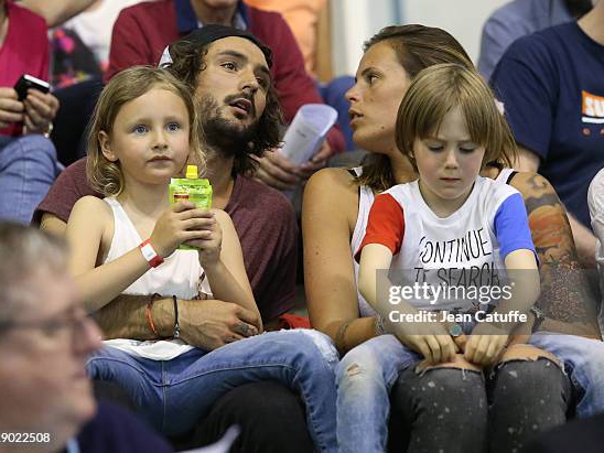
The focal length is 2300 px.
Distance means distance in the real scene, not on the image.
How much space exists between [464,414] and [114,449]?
1245 millimetres

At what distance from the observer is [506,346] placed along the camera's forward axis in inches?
171

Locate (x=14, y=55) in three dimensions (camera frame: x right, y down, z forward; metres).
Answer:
(-0.80, -0.48, 6.41)

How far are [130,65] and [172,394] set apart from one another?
2.20 metres

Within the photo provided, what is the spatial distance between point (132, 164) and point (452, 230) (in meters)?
0.72

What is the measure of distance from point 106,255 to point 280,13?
3.21m

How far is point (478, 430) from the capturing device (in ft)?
13.5

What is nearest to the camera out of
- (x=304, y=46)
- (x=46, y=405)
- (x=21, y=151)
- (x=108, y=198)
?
(x=46, y=405)

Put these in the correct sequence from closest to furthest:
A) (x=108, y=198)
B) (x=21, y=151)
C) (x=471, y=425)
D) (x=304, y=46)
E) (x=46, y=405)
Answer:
(x=46, y=405), (x=471, y=425), (x=108, y=198), (x=21, y=151), (x=304, y=46)

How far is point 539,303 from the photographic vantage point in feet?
15.6

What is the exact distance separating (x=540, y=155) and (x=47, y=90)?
132 cm

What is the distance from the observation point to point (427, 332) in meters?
4.23

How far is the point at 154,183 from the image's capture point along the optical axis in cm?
484

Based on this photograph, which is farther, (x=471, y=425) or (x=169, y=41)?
(x=169, y=41)

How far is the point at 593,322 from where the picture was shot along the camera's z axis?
4864 millimetres

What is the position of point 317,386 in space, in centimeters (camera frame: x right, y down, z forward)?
(3, 30, 437)

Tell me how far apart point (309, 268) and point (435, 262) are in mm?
634

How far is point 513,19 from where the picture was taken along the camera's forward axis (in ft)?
25.0

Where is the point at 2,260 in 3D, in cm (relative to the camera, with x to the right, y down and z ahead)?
(-36, 4, 276)

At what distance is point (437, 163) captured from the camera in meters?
4.46

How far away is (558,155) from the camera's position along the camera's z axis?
6.21 meters

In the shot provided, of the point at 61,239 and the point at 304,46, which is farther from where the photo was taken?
the point at 304,46

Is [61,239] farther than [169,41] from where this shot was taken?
No
